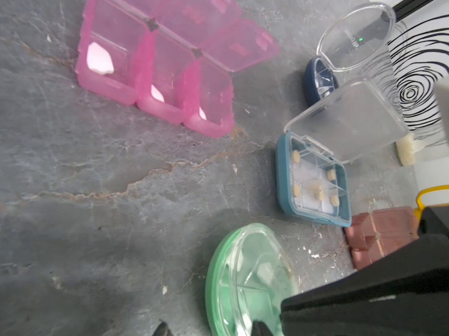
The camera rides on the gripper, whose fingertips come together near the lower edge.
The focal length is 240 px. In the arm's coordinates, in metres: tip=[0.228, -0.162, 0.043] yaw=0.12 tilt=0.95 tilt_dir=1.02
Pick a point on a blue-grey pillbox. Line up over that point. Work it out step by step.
Blue-grey pillbox: at (314, 185)
Spot straight below the gripper: (163, 312)
Error right in the image: about 0.159 m
Error up in the image: about 0.088 m
Image right, in the arm's axes = (cos(yaw), sin(yaw)) = (cos(0.12), sin(0.12)) = (0.993, 0.120)
Image up, in the arm's axes = (-sin(yaw), cos(yaw)) = (-0.120, 0.993)
Move = error right * image right + error up * image up = 0.159 * (0.993, 0.120) + 0.088 * (-0.120, 0.993) = (0.147, 0.106) m
New position = tip + move = (0.228, -0.162) + (0.147, 0.106) = (0.375, -0.056) m
Length of the move = sqrt(0.147^2 + 0.106^2) = 0.181 m
Already lined up (within 0.02 m)? 0.181 >= 0.02, so no
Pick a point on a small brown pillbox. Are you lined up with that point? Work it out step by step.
Small brown pillbox: at (380, 233)
Spot straight below the gripper: (163, 312)
Error right in the image: about 0.265 m
Error up in the image: about 0.047 m
Image right, in the arm's axes = (cos(yaw), sin(yaw)) = (cos(0.12), sin(0.12)) = (0.993, 0.120)
Image up, in the arm's axes = (-sin(yaw), cos(yaw)) = (-0.120, 0.993)
Move = error right * image right + error up * image up = 0.265 * (0.993, 0.120) + 0.047 * (-0.120, 0.993) = (0.258, 0.078) m
New position = tip + move = (0.228, -0.162) + (0.258, 0.078) = (0.486, -0.084) m
Length of the move = sqrt(0.258^2 + 0.078^2) = 0.270 m
Lined up (within 0.02 m)? 0.270 >= 0.02, so no
